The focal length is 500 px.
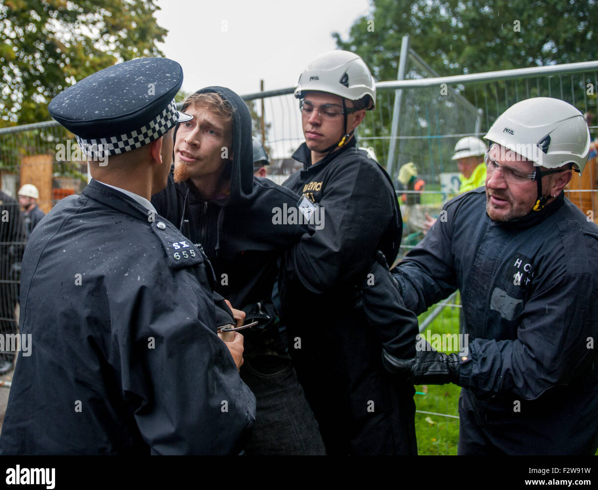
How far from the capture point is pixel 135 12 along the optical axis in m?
15.8

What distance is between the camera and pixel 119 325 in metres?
1.31

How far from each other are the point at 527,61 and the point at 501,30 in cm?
146

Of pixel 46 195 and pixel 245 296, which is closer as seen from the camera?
pixel 245 296

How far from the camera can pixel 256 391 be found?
2246 mm

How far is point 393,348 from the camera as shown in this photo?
7.40ft

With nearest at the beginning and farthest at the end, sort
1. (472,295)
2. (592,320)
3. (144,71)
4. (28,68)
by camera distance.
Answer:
(144,71), (592,320), (472,295), (28,68)

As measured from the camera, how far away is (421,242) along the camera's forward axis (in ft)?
9.34

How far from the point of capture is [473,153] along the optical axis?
5773 mm

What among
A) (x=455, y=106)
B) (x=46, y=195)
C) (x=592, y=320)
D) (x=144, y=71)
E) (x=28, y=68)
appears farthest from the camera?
(x=28, y=68)

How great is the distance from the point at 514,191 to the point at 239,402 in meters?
1.60

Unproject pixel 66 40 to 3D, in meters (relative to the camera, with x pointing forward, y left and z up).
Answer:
(13.74, 6.44, 5.66)

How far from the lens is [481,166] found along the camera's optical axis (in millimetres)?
5595

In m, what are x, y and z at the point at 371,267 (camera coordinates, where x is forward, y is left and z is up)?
(2.33, -0.34, -0.10)

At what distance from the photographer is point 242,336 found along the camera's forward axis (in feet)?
6.59

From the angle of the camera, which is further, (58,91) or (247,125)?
(58,91)

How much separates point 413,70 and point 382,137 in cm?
302

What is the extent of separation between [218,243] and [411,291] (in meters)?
1.07

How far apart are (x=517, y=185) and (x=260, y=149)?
2.58 metres

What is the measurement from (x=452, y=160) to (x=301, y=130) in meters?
3.28

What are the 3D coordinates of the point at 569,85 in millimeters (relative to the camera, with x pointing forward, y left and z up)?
(3239, -1766, 1039)

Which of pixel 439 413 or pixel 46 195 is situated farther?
pixel 46 195

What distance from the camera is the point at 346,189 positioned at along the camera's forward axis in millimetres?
2326
